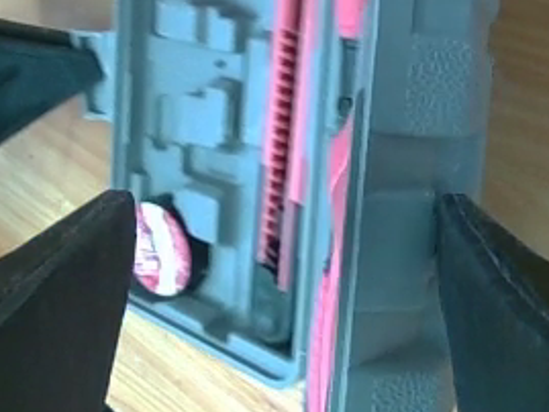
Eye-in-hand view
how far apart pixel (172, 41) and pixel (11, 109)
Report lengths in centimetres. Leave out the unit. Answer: 8.3
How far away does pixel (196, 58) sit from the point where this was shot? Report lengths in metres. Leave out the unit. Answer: 0.313
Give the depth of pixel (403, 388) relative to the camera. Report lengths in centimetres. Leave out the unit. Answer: 15.6
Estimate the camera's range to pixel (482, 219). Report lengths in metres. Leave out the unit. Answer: 0.128
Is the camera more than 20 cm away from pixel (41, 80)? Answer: Yes.
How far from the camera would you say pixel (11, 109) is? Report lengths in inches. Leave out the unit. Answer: 13.8
